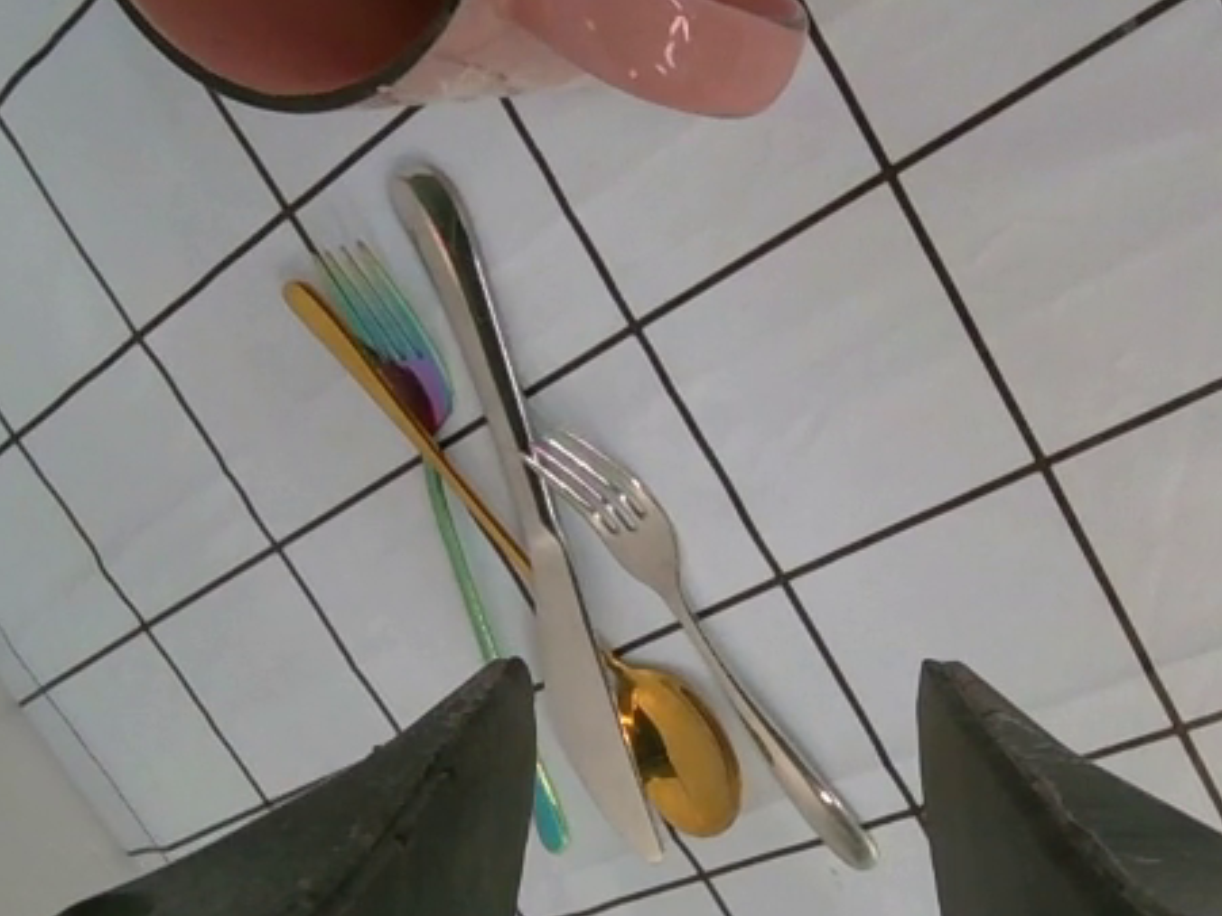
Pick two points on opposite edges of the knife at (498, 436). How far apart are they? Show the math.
Physical size: about 22.1 cm
Opposite edges: (415, 166), (621, 837)
Apparent size = sqrt((621 - 415)^2 + (837 - 166)^2) = 702 px
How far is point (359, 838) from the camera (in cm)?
8.7
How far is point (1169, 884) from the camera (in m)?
0.076
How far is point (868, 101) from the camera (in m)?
0.280
